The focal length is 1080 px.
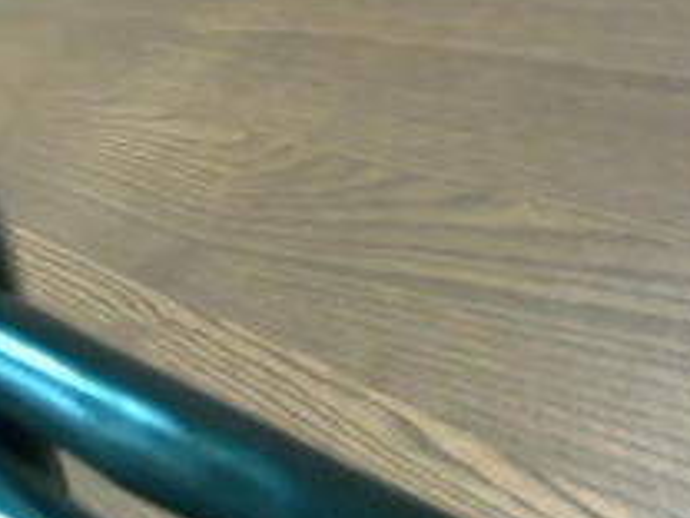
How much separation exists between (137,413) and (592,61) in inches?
22.51

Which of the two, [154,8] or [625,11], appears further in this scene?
[154,8]

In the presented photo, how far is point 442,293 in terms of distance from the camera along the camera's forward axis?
21.80 inches

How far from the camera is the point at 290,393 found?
21.87 inches

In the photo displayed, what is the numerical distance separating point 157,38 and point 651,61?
1.260ft

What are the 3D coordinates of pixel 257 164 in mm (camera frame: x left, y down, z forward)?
(56, -59, 678)

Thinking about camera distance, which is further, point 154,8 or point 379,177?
point 154,8

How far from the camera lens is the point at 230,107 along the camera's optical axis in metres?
0.728

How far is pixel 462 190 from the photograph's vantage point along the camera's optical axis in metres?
0.591

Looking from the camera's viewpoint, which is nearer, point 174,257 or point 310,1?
point 174,257

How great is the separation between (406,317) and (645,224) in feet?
0.377

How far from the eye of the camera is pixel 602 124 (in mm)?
580

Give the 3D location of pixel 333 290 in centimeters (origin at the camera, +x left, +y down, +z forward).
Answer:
(0.9, 1.7, 58.4)

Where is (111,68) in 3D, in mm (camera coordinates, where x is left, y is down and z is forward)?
(184, -151, 831)

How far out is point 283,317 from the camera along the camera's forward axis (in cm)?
58.7

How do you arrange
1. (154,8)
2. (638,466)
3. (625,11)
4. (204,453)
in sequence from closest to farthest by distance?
(204,453), (638,466), (625,11), (154,8)

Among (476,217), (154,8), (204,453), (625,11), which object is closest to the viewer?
(204,453)

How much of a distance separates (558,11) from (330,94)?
139 millimetres

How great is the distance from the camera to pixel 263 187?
0.663m

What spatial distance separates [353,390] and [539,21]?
24.8 centimetres

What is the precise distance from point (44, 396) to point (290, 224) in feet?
1.856

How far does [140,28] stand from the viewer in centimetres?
84.6

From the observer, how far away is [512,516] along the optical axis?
1.530 feet
